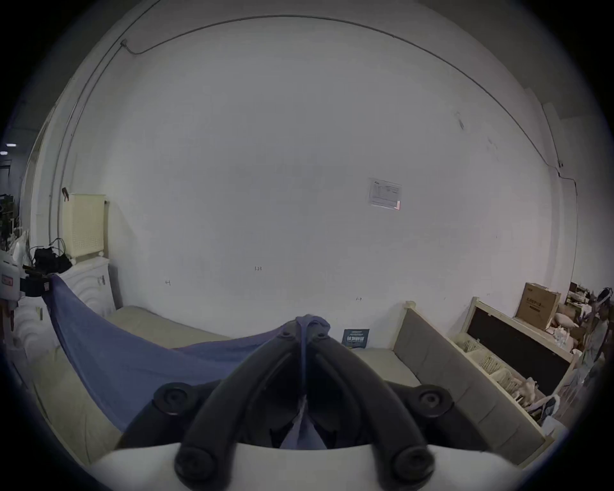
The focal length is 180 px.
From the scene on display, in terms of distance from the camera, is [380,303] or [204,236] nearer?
[204,236]

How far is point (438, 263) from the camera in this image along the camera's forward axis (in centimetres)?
104.3

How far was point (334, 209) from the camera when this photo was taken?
972 mm

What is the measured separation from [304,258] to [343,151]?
0.646 meters

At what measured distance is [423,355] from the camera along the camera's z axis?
700mm

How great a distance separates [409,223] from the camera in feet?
3.284

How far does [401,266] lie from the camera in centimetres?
103.1

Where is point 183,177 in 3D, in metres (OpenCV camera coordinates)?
(-0.765, -0.424, 0.902)

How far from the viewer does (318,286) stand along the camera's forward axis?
1.020 metres

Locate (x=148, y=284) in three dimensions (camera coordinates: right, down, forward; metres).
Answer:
(-1.147, 0.277, 0.972)

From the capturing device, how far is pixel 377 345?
1.086m

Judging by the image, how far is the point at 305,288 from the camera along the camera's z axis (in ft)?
3.340

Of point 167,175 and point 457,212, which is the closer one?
point 167,175

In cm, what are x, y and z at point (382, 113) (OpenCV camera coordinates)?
(48.4, -84.6, 89.3)

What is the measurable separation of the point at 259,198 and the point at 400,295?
1.047m

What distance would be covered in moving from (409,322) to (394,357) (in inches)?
9.61

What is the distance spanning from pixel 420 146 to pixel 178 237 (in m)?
1.656

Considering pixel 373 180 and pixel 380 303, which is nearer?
pixel 373 180

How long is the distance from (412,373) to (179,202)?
5.502 feet

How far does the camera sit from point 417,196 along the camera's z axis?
981 mm

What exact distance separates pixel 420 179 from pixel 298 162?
0.774 metres
